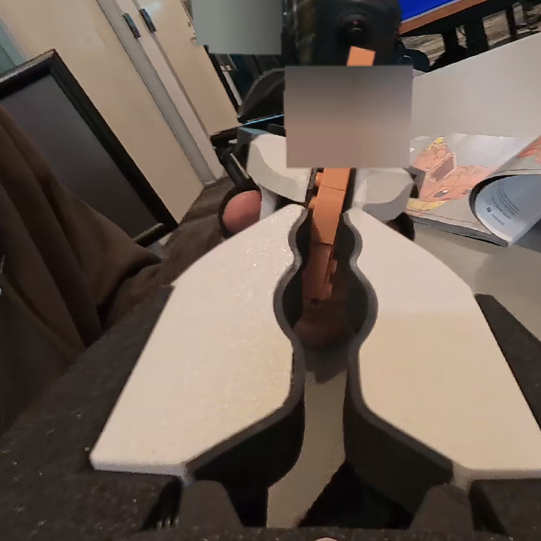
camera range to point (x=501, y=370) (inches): 3.0
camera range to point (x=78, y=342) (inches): 13.1
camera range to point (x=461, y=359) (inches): 3.1
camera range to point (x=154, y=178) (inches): 117.2
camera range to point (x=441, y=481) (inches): 2.5
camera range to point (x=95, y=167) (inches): 29.2
